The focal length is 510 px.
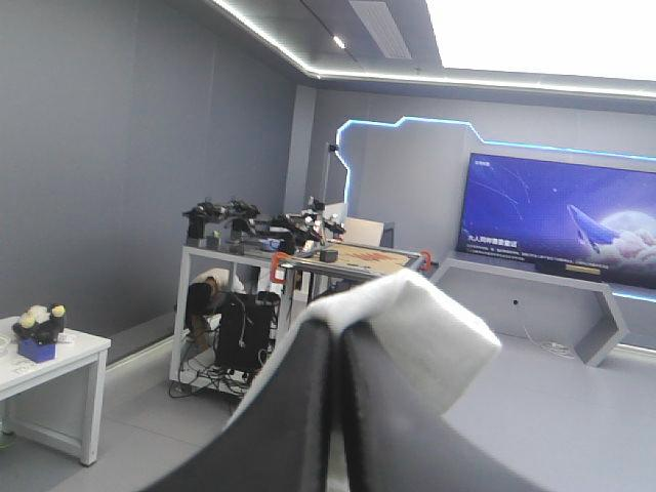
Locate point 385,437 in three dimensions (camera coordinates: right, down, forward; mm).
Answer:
(8, 30, 72)

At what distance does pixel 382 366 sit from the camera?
0.094m

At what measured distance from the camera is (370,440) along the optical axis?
0.234 feet

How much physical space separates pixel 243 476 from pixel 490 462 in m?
0.031

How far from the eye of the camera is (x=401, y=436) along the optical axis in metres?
0.072

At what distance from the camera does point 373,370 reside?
0.092 m

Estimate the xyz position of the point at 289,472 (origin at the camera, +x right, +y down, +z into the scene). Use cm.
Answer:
(-0.5, 3.1, 6.3)

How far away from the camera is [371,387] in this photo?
8.7 cm

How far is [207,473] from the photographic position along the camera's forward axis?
0.206 feet

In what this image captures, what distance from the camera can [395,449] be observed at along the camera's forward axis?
0.068 metres

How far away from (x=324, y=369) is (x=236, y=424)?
0.076 feet

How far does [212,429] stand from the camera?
2.411m
